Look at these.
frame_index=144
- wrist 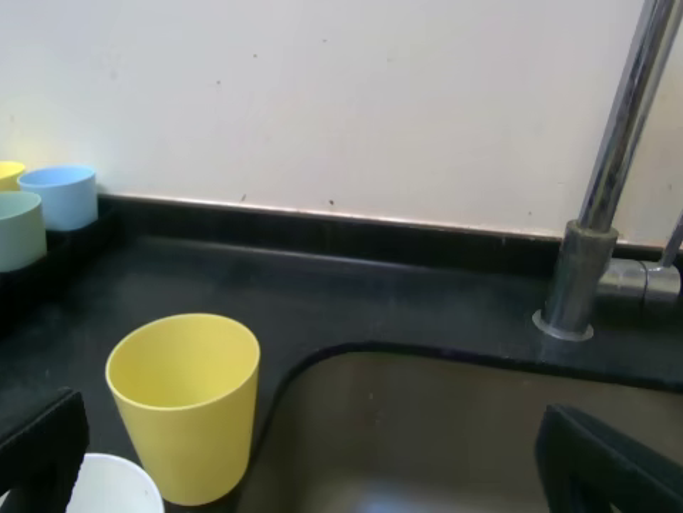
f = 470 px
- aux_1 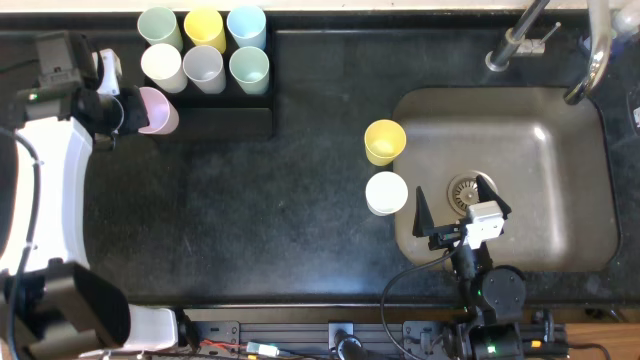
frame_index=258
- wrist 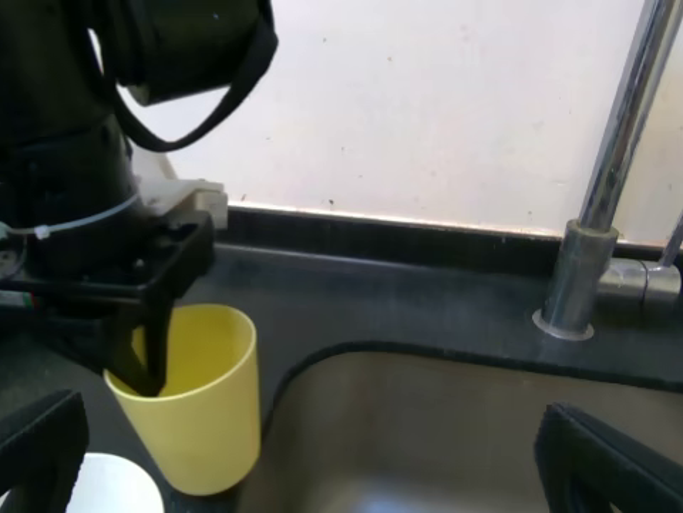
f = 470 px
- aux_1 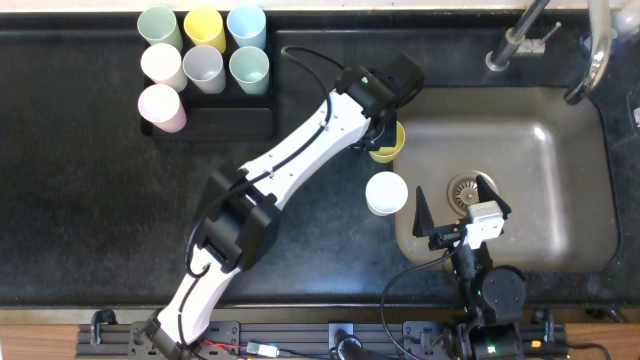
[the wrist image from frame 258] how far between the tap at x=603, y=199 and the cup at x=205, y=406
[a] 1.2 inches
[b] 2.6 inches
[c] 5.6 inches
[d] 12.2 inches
[d] 12.2 inches
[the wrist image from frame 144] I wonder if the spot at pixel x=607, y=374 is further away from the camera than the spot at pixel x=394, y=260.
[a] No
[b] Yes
[a] No
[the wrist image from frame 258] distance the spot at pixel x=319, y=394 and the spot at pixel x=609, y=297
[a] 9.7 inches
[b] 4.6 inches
[a] 9.7 inches
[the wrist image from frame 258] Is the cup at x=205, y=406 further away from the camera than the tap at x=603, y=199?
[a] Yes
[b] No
[b] No
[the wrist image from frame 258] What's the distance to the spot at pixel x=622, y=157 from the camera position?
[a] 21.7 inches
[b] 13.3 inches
[b] 13.3 inches
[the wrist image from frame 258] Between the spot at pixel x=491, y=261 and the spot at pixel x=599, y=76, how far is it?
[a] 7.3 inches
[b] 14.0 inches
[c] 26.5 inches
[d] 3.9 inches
[a] 7.3 inches
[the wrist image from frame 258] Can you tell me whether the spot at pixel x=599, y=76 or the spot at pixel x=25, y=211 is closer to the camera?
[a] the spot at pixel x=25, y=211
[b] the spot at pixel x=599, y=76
[a] the spot at pixel x=25, y=211
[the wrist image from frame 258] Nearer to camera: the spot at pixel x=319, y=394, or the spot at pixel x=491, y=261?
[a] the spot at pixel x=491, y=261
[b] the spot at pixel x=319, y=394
[b] the spot at pixel x=319, y=394
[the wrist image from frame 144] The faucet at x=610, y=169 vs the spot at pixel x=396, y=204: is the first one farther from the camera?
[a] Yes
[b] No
[b] No
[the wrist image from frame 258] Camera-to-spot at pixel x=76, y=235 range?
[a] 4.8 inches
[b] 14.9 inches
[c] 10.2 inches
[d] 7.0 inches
[d] 7.0 inches
